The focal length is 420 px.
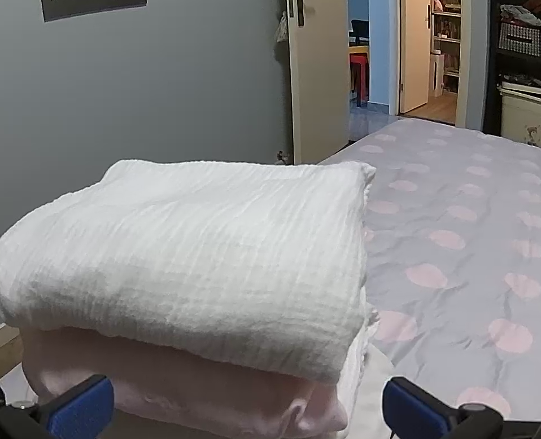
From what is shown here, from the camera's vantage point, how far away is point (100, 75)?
142.2 centimetres

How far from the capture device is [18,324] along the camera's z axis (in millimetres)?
254

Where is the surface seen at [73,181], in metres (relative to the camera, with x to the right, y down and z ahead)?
(-0.728, -0.160, 1.439)

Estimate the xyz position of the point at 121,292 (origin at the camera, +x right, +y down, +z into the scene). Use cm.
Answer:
(-8.8, 4.1, 23.5)

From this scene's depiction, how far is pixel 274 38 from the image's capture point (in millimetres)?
2146

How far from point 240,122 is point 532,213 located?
1535 millimetres

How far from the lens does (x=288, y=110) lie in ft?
7.920

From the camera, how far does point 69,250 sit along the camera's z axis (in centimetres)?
25.6

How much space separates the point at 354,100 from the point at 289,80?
186.1 cm

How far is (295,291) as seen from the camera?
221 mm

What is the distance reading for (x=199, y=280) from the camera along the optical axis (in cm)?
23.2

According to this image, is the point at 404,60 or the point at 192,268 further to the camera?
the point at 404,60

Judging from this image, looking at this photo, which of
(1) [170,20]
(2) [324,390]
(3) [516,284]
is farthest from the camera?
(1) [170,20]

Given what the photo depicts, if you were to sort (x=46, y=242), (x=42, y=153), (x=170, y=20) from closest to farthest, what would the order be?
(x=46, y=242), (x=42, y=153), (x=170, y=20)

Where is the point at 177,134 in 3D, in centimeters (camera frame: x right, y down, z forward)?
(-40.5, -38.3, 180.5)

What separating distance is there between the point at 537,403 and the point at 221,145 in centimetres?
183.2

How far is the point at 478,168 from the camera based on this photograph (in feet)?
3.716

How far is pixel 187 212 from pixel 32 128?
127.9 centimetres

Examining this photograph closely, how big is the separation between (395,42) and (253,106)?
7.360 ft

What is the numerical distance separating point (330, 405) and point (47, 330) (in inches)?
8.16

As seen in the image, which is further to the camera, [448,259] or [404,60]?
[404,60]

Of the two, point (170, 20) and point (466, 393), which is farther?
point (170, 20)

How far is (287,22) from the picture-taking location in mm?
2043
